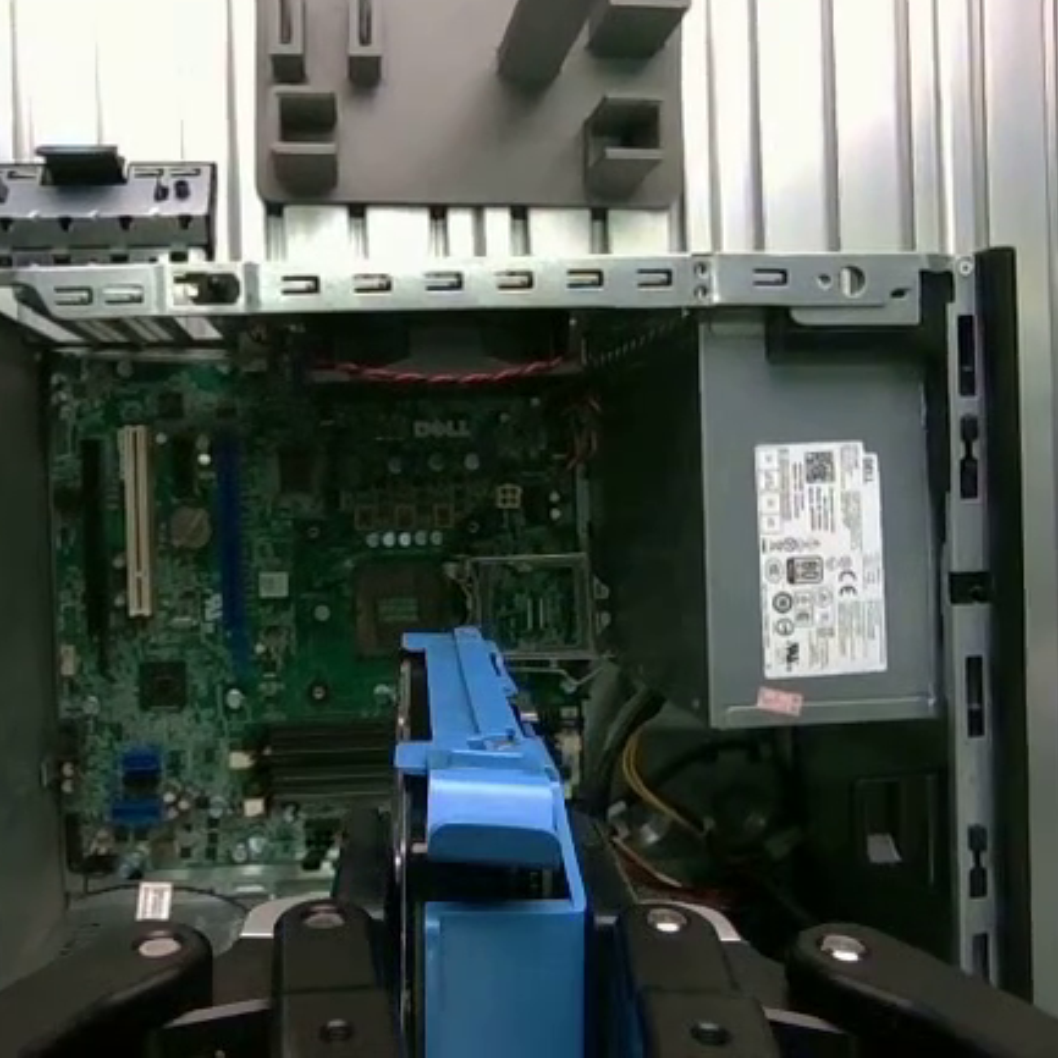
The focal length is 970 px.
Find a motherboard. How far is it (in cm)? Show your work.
Pixel: (257, 521)
Opposite edges: (57, 618), (601, 602)
Apparent span = √((601 − 57)² + (618 − 602)²) = 544 px
Actual span ≈ 24.8 cm
Depth = focal length × actual span / apparent span = 970 × 24.8 / 544 = 44.2 cm
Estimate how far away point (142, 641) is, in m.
0.444
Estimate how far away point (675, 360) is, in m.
0.341
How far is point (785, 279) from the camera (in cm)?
30.4
